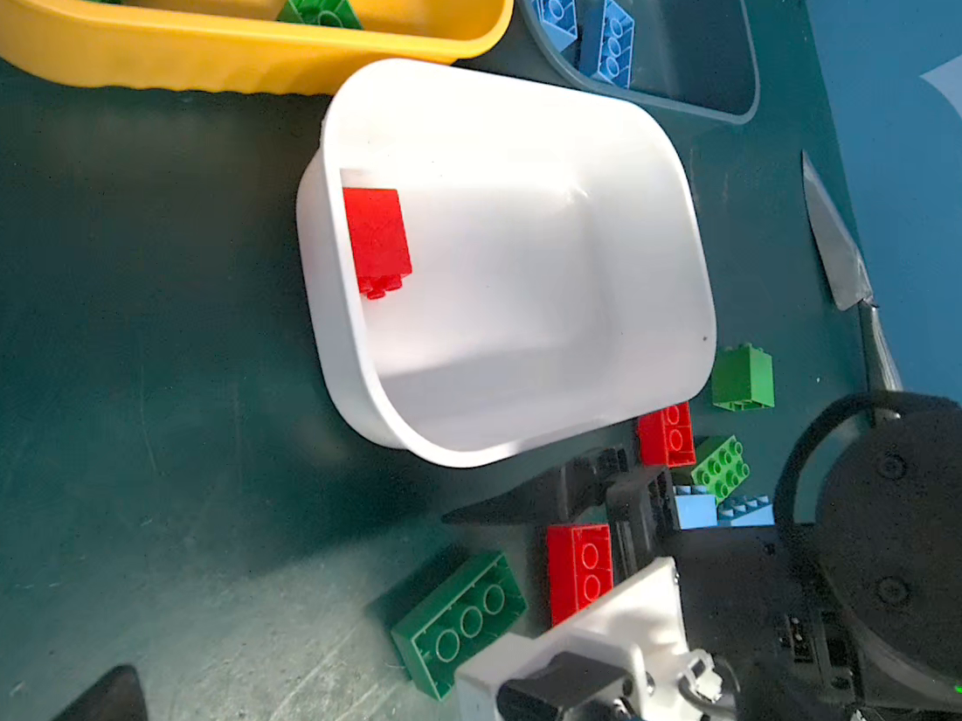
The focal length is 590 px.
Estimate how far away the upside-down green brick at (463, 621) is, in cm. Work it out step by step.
True size ≈ 6.8 cm
Opposite edges: (407, 673), (514, 574)
Size in pixels = √((514 - 407)² + (673 - 574)²) = 146 px
Distance from the camera = focal length × true size / size in pixels = 590 × 6.8 / 146 = 27.5 cm
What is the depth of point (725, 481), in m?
0.42
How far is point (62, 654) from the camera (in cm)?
20.4
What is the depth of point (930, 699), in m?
0.14
